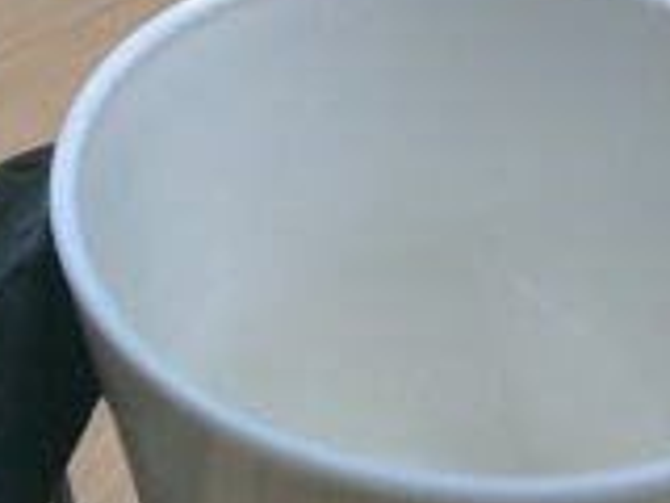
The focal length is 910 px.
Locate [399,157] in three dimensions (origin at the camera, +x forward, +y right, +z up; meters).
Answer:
(0.113, 0.008, 0.012)

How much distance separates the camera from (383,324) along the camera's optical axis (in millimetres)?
130

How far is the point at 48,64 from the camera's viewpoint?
42.1cm

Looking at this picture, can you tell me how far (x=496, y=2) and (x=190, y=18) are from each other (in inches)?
1.31

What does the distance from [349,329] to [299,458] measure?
0.244 feet

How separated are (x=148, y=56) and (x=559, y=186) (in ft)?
0.169

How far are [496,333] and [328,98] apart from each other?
44 mm

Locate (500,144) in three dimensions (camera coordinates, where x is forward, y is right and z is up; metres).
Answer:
(0.110, 0.020, 0.013)

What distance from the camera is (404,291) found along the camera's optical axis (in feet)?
0.416

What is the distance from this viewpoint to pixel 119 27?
450 millimetres

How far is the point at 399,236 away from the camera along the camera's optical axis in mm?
121

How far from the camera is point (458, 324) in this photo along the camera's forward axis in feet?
0.423

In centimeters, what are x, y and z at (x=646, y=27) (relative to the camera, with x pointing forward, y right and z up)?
(9.1, 3.2, 2.3)

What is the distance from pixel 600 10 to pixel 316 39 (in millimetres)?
31

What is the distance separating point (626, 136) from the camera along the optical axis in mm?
98

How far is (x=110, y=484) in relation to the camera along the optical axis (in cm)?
25.6

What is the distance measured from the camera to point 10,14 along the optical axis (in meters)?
0.458
